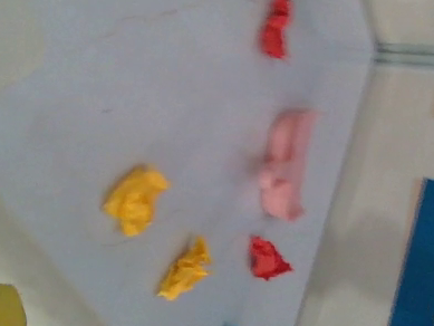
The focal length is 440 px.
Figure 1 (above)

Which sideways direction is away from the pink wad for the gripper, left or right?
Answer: left
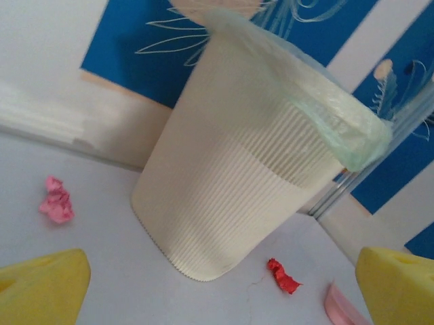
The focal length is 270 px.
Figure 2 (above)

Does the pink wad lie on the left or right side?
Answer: left
